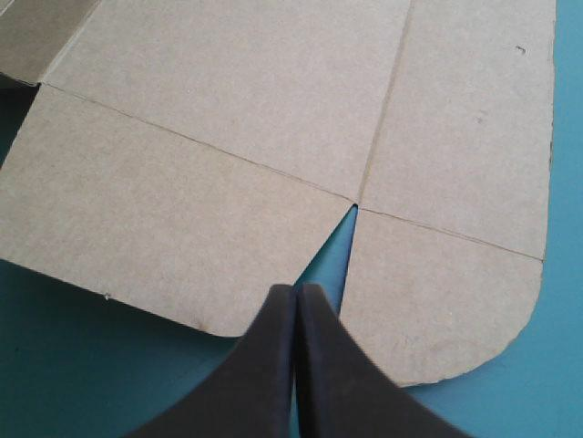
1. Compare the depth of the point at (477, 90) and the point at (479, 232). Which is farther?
The point at (477, 90)
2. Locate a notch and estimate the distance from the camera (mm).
(332, 246), 235 millimeters
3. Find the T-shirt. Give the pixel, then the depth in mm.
The camera can't see the T-shirt from here.
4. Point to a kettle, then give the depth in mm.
I'd need a view that shows the kettle, and this one doesn't.
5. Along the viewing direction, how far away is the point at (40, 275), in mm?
226 millimeters
